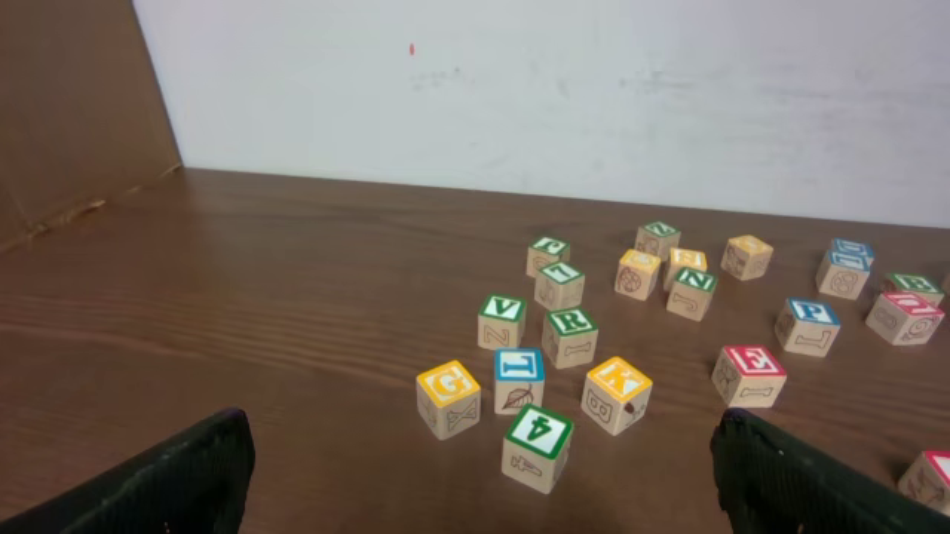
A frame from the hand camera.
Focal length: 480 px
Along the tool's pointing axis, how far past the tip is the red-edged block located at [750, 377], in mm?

171 mm

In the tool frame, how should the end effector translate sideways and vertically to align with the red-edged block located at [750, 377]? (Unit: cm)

right: 17.2 cm / down: 12.4 cm

